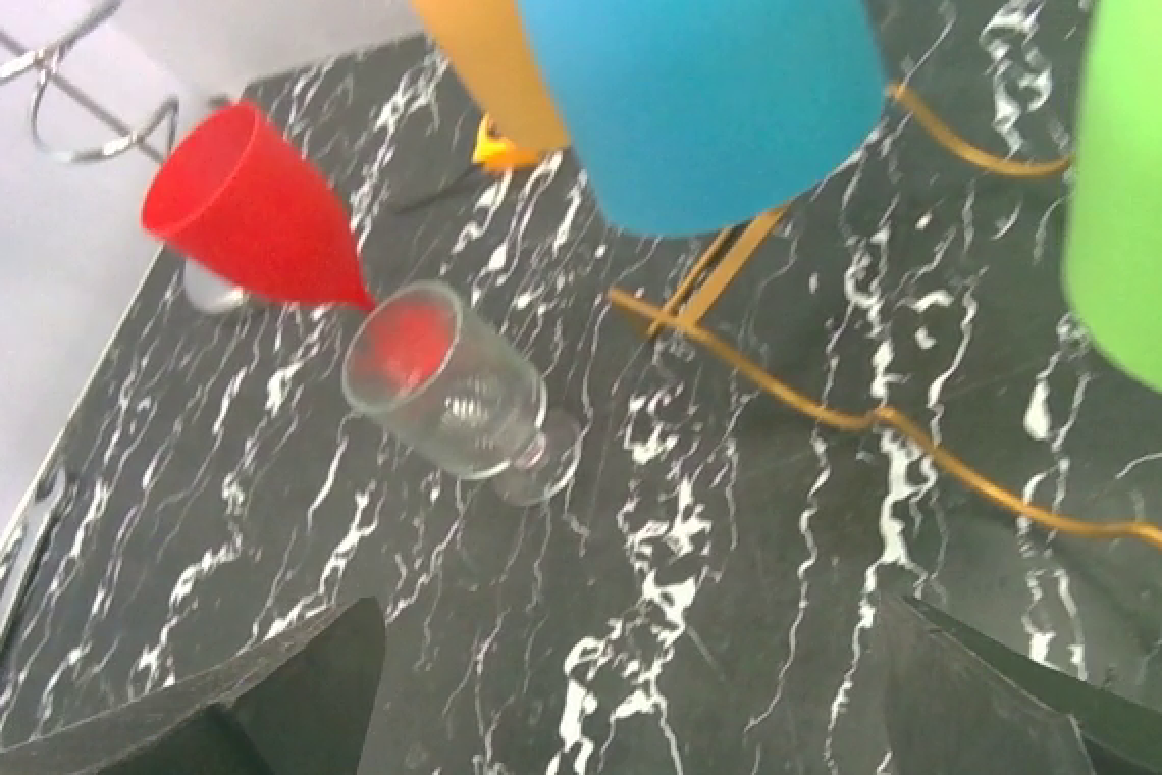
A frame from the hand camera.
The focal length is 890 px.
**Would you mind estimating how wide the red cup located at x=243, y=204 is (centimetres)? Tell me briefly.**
Just about 7 cm.

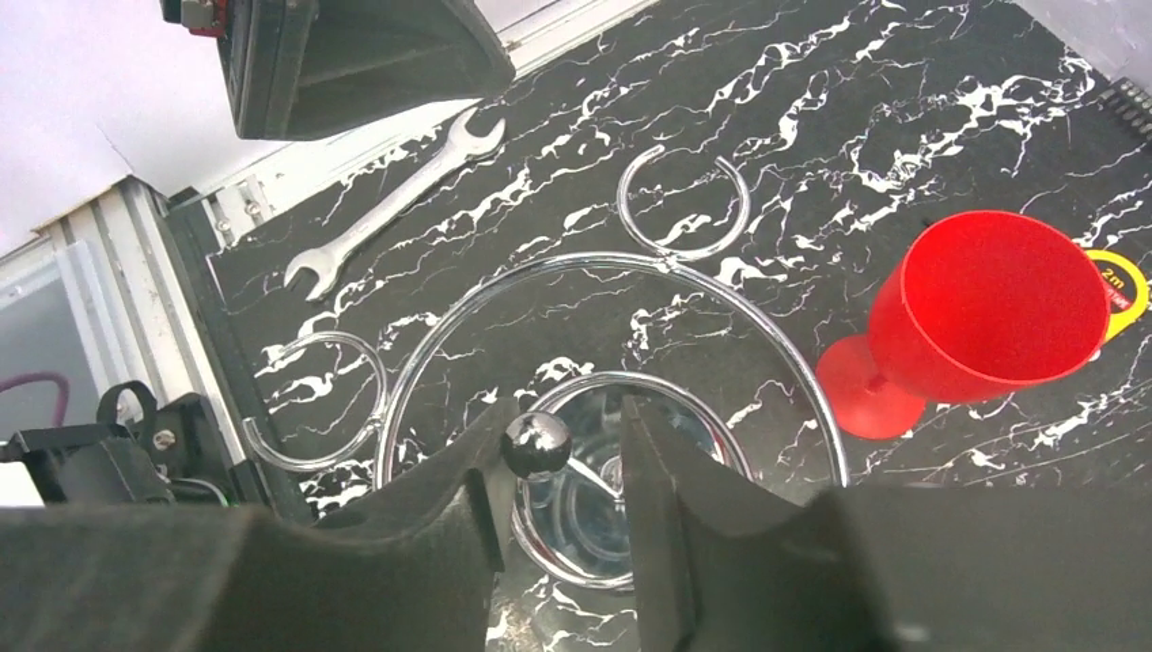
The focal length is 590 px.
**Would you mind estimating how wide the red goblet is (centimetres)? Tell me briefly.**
Just about 8 cm.

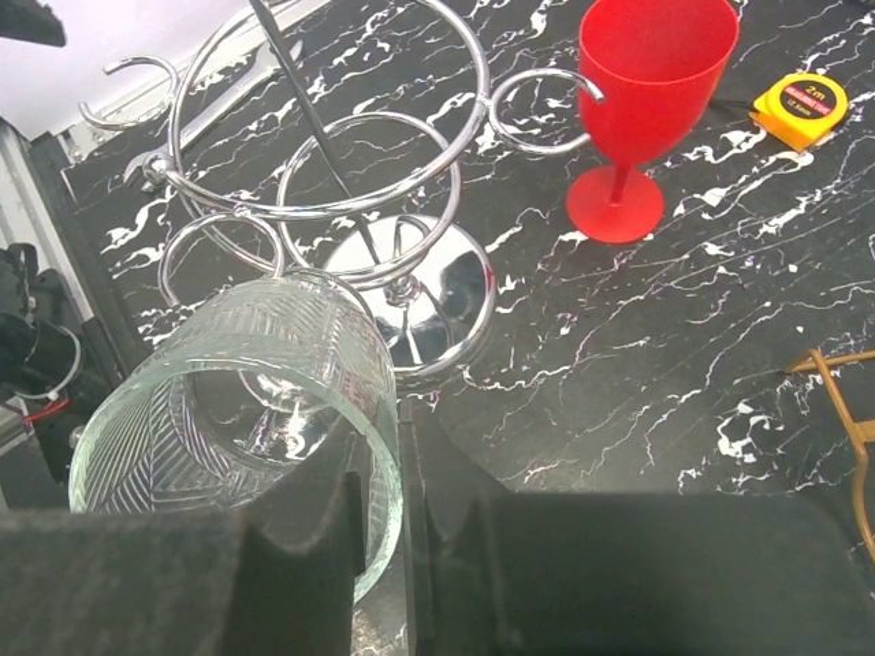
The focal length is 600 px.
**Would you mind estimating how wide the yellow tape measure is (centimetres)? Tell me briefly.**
Just about 6 cm.

